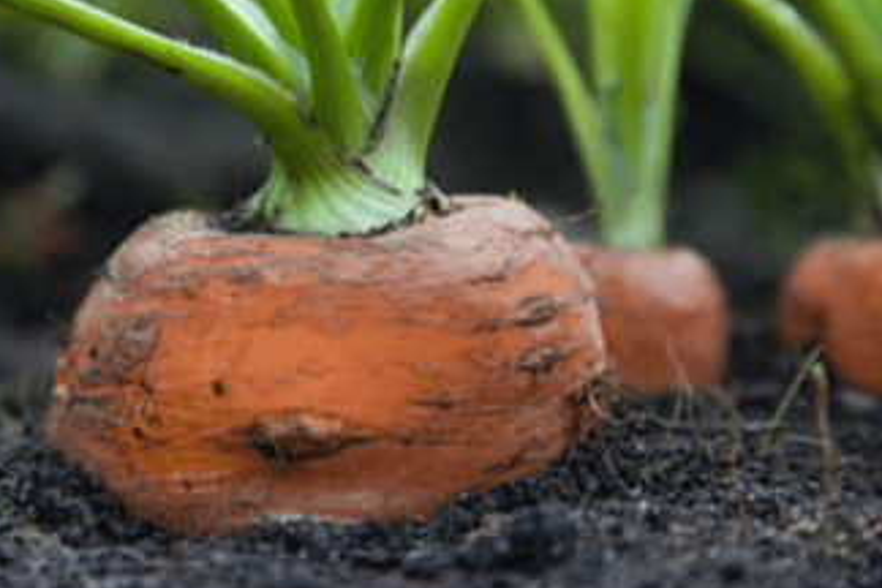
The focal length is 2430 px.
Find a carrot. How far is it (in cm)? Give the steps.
Location: (325, 368)
Edges: (53, 401), (597, 336)
Apparent size = sqrt((597 - 53)^2 + (401 - 336)^2) = 548 px
Physical size: about 4.5 cm
Distance from the camera = focal length * physical size / apparent size = 2430 * 4.5 / 548 = 20.0 cm
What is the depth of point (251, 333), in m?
0.199
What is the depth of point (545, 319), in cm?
20.2
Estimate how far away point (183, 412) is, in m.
0.200
